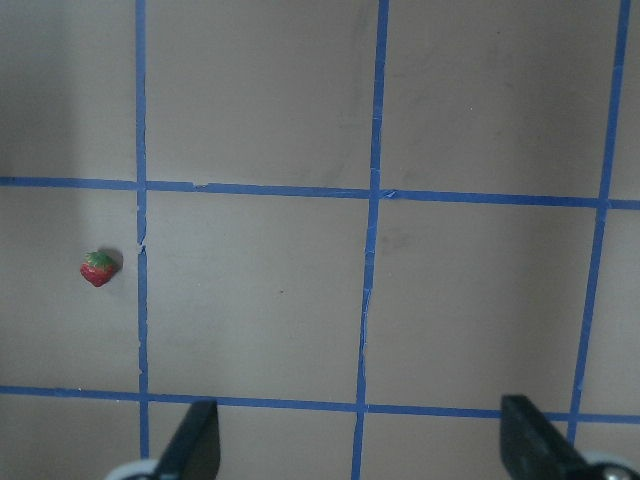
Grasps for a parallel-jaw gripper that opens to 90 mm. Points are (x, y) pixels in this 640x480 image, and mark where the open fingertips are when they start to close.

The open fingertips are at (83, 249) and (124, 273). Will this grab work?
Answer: Yes

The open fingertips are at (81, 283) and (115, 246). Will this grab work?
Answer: Yes

